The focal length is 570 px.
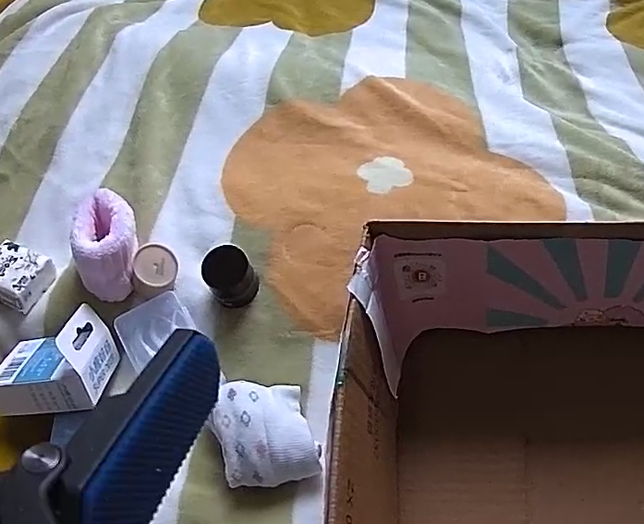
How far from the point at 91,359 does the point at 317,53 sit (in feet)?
1.35

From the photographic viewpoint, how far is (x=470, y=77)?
0.56m

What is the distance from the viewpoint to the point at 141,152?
0.50m

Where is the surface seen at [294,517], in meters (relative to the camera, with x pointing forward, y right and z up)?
(0.302, -0.022, -0.146)

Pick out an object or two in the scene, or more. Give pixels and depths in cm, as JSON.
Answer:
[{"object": "box", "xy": [638, 431], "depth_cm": 28.8}]

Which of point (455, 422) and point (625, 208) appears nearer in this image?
point (455, 422)

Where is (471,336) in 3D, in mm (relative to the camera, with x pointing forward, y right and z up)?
(348, 93, -49)

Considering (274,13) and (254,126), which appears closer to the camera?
(254,126)

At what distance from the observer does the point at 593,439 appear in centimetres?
29.4

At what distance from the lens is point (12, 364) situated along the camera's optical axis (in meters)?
0.35

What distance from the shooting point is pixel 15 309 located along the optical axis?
39.9 centimetres

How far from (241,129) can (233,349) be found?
222 mm

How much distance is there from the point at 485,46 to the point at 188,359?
1.988 feet

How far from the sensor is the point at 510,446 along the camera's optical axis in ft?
1.00

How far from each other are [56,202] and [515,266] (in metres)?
0.39

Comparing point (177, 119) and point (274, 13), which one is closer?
point (177, 119)

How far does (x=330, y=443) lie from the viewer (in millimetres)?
229

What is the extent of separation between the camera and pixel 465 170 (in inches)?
17.91
